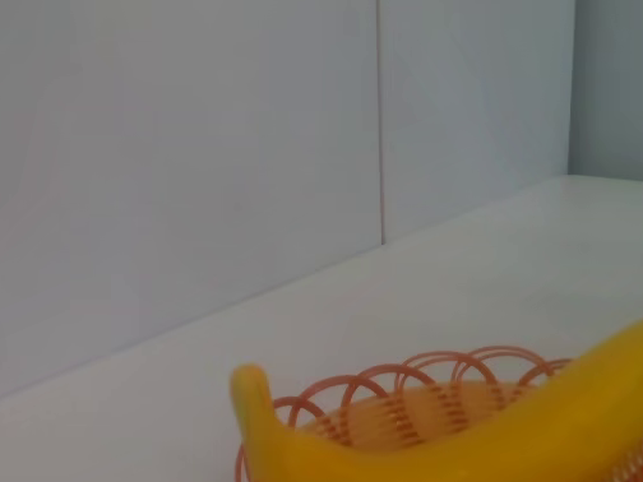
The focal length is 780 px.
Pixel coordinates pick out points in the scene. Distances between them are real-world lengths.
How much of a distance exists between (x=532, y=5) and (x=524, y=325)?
42.9cm

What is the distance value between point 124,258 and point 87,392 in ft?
0.29

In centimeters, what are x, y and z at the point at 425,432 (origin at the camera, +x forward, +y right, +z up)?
(33.3, 4.4, -8.2)

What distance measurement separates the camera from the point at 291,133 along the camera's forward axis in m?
0.57

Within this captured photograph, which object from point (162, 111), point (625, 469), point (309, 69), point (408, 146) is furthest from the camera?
point (408, 146)

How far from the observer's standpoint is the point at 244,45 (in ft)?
1.72

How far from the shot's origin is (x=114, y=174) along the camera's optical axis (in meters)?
0.47

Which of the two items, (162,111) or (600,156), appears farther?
(600,156)

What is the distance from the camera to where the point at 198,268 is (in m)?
0.53

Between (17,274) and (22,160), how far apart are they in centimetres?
6.4

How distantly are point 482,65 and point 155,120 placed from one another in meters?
0.39

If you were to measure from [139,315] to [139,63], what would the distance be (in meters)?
0.16

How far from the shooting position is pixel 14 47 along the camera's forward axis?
16.04 inches

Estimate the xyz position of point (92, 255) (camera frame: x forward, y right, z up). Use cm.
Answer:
(46.6, -13.8, -0.9)

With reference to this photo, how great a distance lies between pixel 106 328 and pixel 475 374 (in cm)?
22.7

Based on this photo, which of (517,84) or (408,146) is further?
(517,84)

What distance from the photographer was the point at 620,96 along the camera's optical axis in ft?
2.92

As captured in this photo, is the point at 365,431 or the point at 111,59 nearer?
the point at 365,431

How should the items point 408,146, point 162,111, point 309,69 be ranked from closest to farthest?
point 162,111, point 309,69, point 408,146

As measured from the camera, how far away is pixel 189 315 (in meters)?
0.53

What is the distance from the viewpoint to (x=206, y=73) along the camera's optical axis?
1.651 ft

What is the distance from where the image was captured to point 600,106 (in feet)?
2.98

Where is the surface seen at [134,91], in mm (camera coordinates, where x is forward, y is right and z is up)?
(466, -112, 90)
